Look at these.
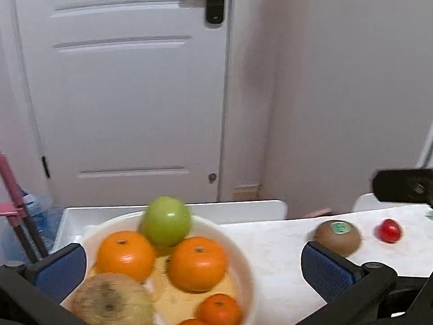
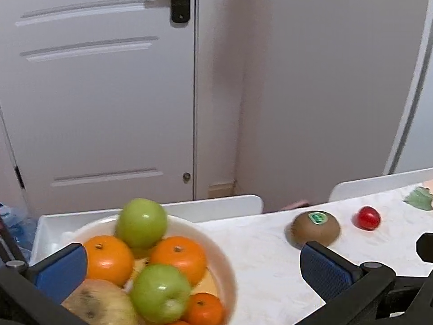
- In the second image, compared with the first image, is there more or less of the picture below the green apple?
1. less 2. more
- 1. less
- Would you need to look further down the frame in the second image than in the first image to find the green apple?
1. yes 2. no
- 1. yes
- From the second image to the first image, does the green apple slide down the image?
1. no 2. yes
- 1. no
